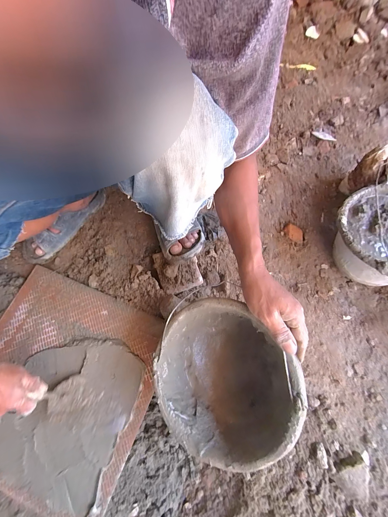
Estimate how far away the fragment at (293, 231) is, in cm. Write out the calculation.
Edges: (284, 226), (303, 241)
Physical span ≈ 6.7 cm
Span in pixels = sqrt((303 - 284)^2 + (241 - 226)^2) = 24 px
Focal length ≈ 210 px
Distance = focal length * physical span / span in pixels = 210 * 6.7 / 24 = 58.6 cm
